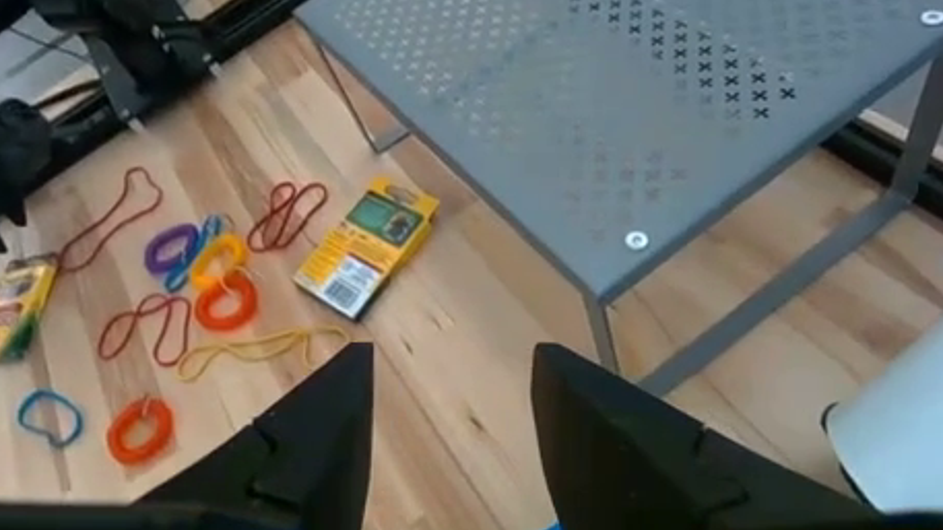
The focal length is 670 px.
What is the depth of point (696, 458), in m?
0.066
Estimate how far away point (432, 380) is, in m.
0.457
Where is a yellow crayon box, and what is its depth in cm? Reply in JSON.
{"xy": [364, 250], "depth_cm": 52.4}
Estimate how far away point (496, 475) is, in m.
0.408
